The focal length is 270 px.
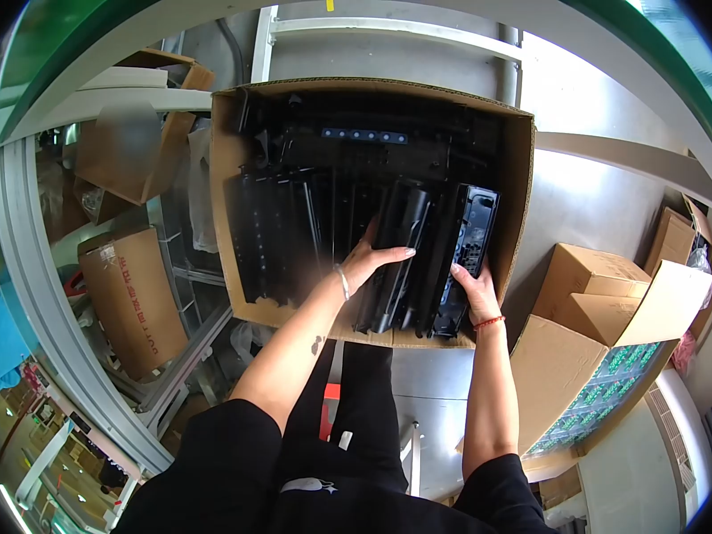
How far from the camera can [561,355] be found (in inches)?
19.77

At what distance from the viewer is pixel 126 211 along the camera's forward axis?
0.837 meters

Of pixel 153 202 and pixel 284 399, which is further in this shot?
pixel 153 202

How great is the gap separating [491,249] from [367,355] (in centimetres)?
35.0

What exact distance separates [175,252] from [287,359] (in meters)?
0.838

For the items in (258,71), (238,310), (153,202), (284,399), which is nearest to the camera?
(284,399)

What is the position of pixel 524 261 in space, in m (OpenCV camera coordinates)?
(0.616, -0.023, 0.867)

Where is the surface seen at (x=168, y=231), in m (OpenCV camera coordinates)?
(-0.678, -0.132, 0.816)

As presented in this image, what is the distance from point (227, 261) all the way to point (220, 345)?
3.032 ft

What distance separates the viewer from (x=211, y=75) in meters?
0.558

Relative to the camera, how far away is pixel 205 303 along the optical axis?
3.892 feet

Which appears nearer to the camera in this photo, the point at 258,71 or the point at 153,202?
the point at 258,71

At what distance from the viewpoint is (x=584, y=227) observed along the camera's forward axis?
744 millimetres

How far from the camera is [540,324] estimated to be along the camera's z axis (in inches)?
21.07

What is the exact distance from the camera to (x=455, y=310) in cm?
43.6

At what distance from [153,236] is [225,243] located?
561 mm

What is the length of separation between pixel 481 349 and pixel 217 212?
0.473 meters

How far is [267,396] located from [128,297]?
0.791 metres

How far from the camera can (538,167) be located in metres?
0.705

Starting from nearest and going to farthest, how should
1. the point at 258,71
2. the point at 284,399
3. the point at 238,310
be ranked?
1. the point at 284,399
2. the point at 238,310
3. the point at 258,71

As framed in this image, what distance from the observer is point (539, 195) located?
2.449 feet

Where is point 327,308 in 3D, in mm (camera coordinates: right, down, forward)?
(-37, 55, 359)
